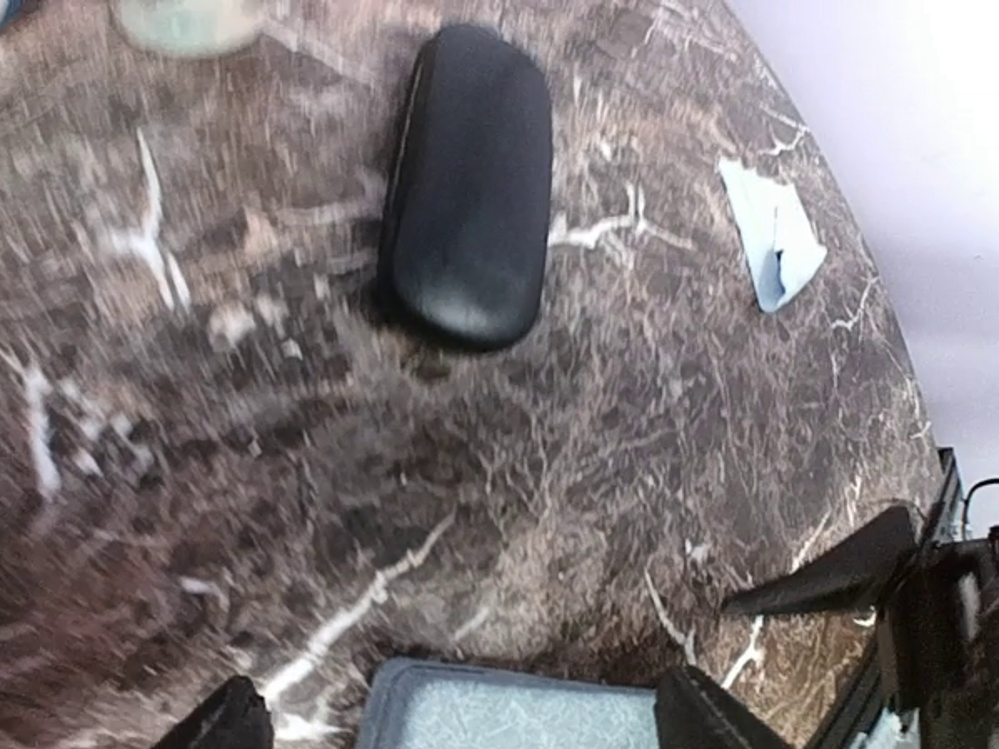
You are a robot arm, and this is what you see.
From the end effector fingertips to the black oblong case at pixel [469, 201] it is 16cm.
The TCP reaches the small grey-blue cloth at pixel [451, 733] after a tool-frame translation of 0cm left, 6cm down and 3cm forward.
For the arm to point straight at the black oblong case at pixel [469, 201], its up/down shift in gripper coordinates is 7cm up.
